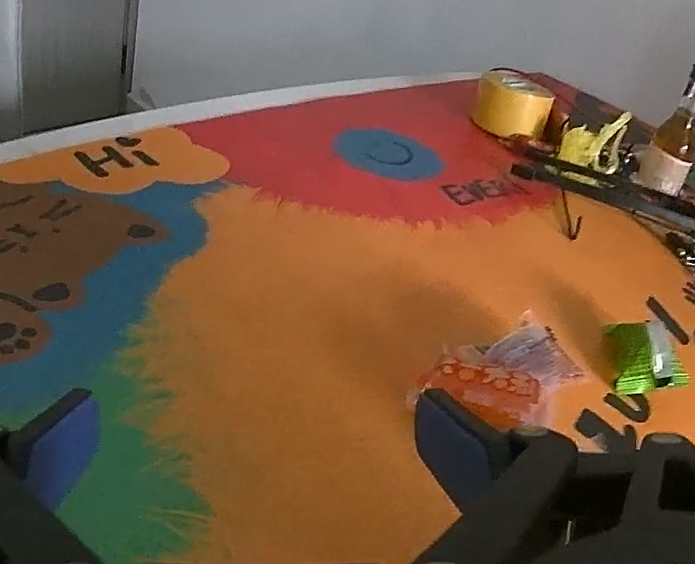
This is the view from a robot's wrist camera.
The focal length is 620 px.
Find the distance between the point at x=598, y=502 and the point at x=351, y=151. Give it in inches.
17
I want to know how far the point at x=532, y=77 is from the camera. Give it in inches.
34
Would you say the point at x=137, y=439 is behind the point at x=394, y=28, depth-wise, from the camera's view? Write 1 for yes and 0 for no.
0
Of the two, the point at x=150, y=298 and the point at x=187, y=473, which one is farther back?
point at x=150, y=298
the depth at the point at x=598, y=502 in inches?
4
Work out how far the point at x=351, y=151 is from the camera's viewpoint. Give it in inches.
19
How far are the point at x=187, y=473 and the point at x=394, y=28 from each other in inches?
43
